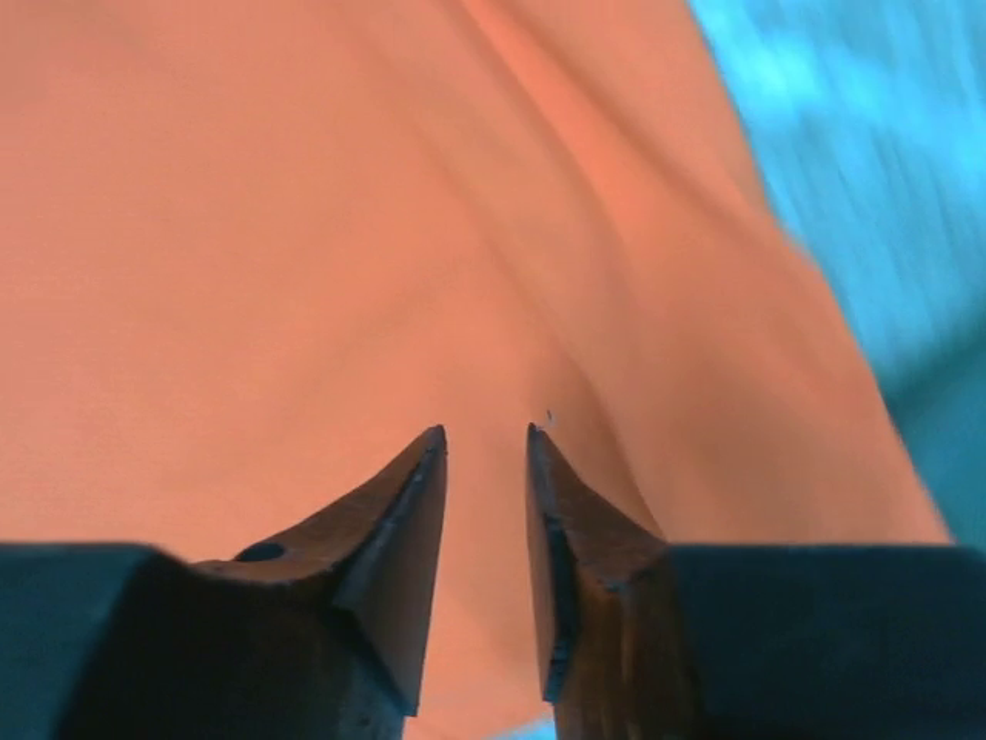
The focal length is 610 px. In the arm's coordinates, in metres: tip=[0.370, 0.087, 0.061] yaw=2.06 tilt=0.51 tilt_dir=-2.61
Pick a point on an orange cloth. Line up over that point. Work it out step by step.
Orange cloth: pixel (310, 232)
Spot straight below the gripper: (493, 373)
Offset right in the image ≈ -0.053 m
Offset up in the image ≈ 0.045 m
Image right, in the arm's axes = (cos(yaw), sin(yaw)) = (cos(2.06), sin(2.06)) = (-0.470, 0.883)
Image up, in the arm's axes = (-sin(yaw), cos(yaw)) = (-0.883, -0.470)
Move = offset right × image right + offset up × image up = -0.053 × (-0.470, 0.883) + 0.045 × (-0.883, -0.470) = (-0.015, -0.068) m
New position = tip + move = (0.370, 0.087) + (-0.015, -0.068) = (0.355, 0.019) m
Distance to move = √((-0.015)² + (-0.068)²) = 0.070 m
Lined up to begin with (within 0.02 m)? 0.070 ≥ 0.02, so no
